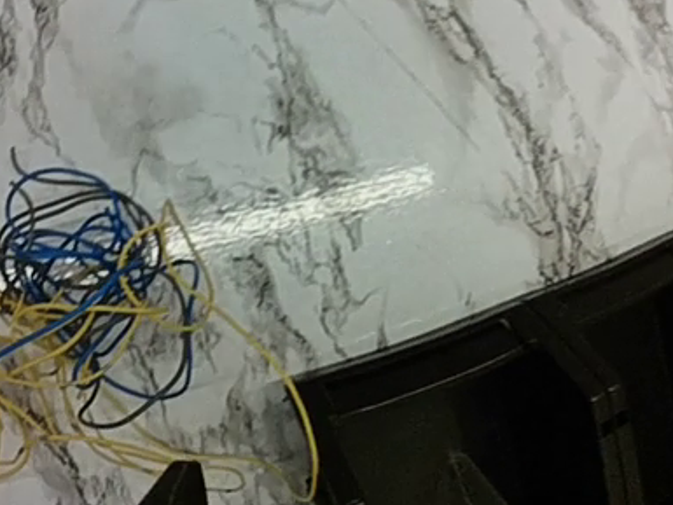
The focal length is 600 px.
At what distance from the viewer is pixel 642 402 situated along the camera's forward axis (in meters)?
0.328

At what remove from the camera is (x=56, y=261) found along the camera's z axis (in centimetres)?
24.6

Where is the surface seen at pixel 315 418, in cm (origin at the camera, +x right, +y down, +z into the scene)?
(-0.8, 6.6, 23.2)

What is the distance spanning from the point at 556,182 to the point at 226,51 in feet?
0.638

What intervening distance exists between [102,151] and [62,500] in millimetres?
165

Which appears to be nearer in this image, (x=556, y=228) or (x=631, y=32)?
(x=556, y=228)

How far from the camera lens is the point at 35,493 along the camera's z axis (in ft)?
0.792

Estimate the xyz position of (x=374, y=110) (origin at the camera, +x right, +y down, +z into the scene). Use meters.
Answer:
(0.020, -0.071, 0.298)

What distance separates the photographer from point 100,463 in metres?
0.251

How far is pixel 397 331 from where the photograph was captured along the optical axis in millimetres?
293

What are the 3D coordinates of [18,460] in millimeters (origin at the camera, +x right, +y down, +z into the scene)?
(-144, 99, 240)

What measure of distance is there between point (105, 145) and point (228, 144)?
5.8 centimetres

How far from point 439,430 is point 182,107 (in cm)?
20.2

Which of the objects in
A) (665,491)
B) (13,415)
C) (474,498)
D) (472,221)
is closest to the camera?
(474,498)

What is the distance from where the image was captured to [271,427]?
274 millimetres

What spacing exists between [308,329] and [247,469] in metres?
0.073

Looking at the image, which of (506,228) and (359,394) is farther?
(506,228)

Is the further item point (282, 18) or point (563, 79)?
point (563, 79)

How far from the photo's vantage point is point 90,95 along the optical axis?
0.259 m

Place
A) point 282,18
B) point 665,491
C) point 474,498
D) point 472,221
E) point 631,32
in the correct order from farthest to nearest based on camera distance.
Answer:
point 631,32 > point 665,491 > point 472,221 > point 282,18 > point 474,498

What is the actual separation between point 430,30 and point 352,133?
0.255ft

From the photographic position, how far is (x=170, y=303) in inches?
10.41

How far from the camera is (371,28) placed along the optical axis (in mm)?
301
